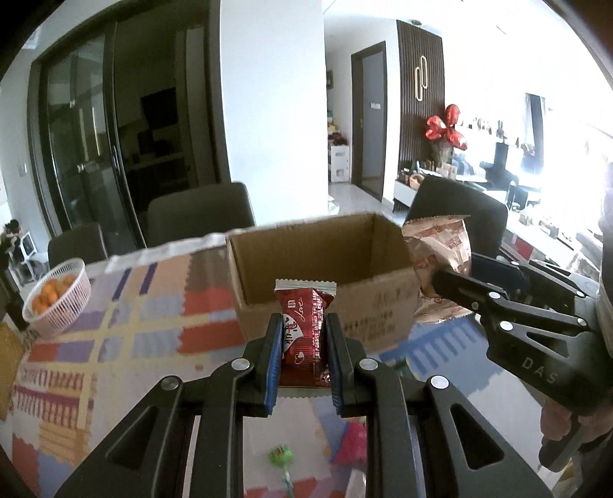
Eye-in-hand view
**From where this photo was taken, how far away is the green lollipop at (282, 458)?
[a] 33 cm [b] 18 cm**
b

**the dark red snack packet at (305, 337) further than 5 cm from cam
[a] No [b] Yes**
b

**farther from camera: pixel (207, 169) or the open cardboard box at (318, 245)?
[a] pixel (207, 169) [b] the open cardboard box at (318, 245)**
a

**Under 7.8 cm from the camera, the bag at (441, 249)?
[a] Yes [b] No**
b

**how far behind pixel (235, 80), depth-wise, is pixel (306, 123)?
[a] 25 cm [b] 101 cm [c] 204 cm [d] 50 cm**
a

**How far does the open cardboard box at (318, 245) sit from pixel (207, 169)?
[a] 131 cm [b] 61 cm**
a

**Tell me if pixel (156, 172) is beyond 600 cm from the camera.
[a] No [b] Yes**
a

